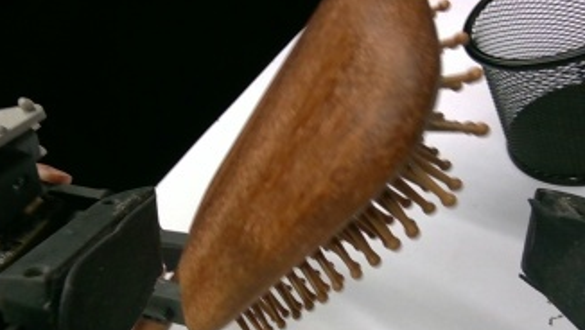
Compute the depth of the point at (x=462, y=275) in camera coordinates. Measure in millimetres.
Somewhere near 226 millimetres.
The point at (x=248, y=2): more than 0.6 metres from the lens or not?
yes
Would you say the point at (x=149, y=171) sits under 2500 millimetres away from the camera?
yes
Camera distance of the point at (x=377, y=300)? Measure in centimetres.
I'd say 24.7 centimetres.
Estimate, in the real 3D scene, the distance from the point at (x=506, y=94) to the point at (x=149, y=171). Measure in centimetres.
roughly 120.4 centimetres
